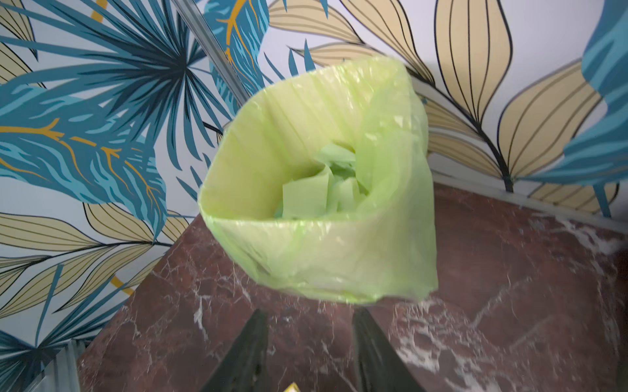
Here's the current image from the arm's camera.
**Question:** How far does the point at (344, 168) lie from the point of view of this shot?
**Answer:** 0.374 m

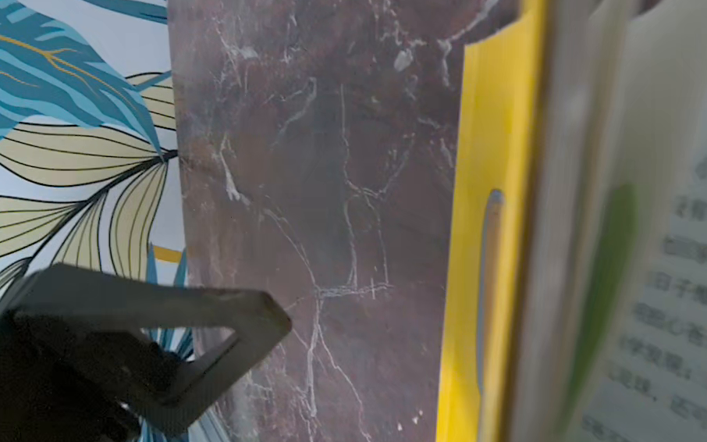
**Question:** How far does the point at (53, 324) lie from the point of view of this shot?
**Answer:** 0.159 m

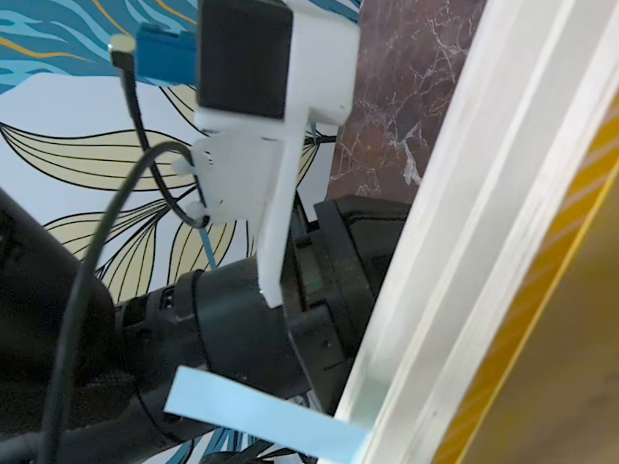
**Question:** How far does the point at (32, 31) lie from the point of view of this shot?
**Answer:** 0.617 m

